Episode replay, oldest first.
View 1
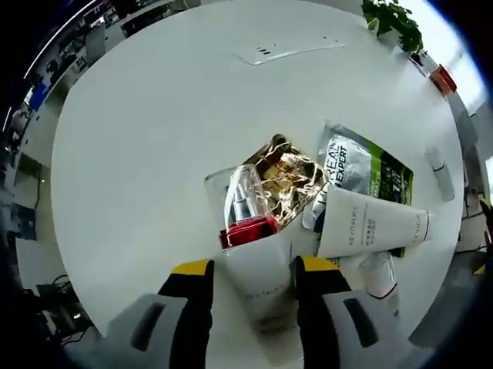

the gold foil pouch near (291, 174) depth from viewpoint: 13.8 centimeters.
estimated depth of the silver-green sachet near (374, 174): 14.0 centimeters.
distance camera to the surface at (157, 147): 14.9 centimeters.
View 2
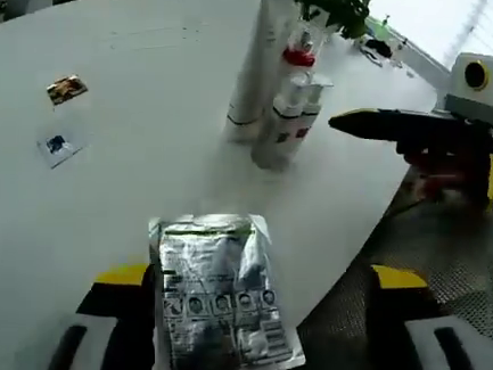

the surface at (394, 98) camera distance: 66.4 centimeters.
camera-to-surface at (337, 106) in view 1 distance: 16.8 centimeters.
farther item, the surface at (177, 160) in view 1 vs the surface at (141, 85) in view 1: The surface at (141, 85) in view 1.
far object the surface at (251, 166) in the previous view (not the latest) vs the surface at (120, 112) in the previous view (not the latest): The surface at (120, 112) in the previous view (not the latest).
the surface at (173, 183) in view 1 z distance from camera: 14.0 centimeters.
